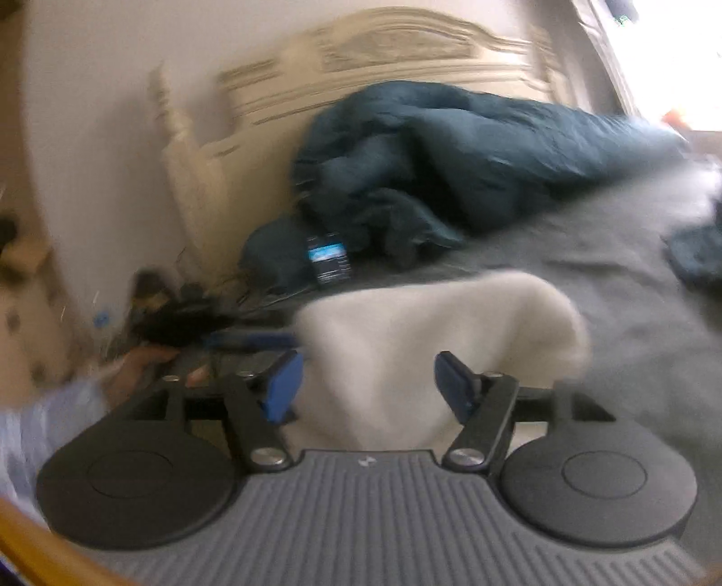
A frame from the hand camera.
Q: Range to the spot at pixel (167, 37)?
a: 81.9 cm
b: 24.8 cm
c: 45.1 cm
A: a
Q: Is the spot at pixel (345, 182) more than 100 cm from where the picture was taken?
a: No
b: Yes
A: a
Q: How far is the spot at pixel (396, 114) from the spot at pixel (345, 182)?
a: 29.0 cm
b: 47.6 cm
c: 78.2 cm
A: a
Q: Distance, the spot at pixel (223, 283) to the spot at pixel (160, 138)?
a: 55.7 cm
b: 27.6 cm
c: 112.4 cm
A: a
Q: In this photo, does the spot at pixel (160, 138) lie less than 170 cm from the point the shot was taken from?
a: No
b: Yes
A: b
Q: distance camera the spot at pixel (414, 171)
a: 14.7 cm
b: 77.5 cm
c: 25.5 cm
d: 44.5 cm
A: b
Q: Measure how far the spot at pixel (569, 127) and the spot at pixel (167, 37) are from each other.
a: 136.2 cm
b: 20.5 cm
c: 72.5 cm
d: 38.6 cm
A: a
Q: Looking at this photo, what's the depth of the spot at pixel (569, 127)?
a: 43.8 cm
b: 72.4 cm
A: b
